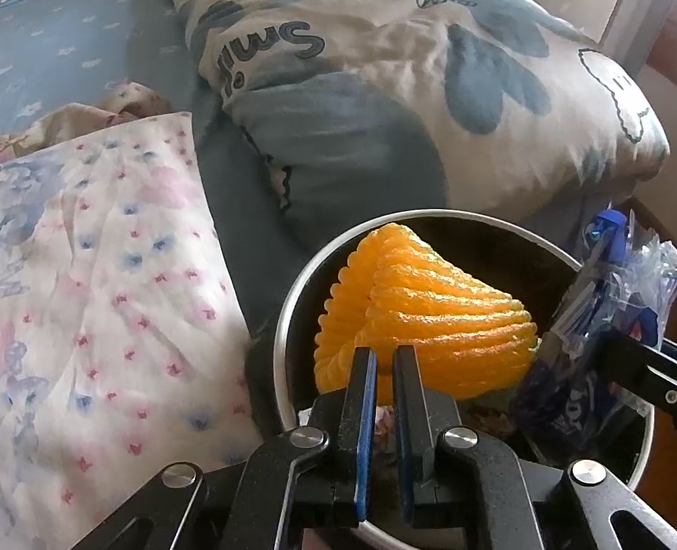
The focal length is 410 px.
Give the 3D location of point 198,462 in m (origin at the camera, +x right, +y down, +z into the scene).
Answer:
(-0.060, 0.079, 0.156)

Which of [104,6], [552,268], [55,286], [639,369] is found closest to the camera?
[639,369]

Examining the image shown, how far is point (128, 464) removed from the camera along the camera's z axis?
15.0 cm

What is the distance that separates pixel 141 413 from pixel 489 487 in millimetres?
158

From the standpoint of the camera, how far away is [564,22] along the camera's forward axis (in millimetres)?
482

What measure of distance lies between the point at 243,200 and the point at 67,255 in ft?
0.580

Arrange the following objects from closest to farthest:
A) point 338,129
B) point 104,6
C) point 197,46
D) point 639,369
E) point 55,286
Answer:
point 639,369 < point 55,286 < point 338,129 < point 197,46 < point 104,6

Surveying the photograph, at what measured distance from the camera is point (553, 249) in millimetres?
236

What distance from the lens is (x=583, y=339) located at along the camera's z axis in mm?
136

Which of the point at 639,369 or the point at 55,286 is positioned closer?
the point at 639,369

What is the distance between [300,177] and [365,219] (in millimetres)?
63

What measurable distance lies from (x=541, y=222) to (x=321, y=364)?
1.490 feet

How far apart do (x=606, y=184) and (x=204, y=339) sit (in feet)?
1.515

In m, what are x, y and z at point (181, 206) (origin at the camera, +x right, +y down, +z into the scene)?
(-0.105, -0.045, 0.261)

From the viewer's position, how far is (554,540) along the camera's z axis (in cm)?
5.9

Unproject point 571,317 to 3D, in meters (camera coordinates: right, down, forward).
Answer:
(0.090, 0.017, 0.143)

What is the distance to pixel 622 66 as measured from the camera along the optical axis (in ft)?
1.762

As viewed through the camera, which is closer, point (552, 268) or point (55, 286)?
point (55, 286)

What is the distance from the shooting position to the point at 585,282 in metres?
0.145

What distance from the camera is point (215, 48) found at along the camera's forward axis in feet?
1.194

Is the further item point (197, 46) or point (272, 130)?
point (197, 46)

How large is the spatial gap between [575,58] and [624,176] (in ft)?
0.532

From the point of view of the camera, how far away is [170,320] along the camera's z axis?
0.199 meters
